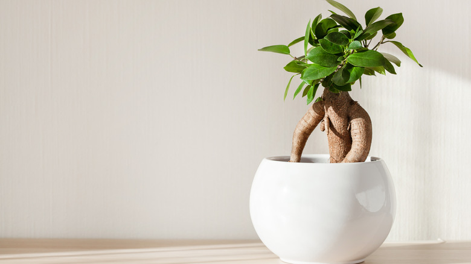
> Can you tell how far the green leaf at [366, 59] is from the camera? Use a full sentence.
Looking through the camera, the green leaf at [366, 59] is about 75.4 centimeters away.
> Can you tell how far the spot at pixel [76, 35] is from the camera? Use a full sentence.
Looking through the camera, the spot at pixel [76, 35] is about 100.5 centimeters away.
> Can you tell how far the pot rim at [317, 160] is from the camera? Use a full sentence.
Looking through the camera, the pot rim at [317, 160] is about 90.8 centimeters away.
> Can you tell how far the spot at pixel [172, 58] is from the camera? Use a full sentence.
Looking through the camera, the spot at pixel [172, 58] is about 100.1 centimeters away.
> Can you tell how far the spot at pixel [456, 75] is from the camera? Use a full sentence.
Looking through the camera, the spot at pixel [456, 75] is about 98.5 centimeters away.
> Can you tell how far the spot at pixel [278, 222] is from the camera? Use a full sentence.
Looking through the camera, the spot at pixel [278, 222] is about 77.8 centimeters away.
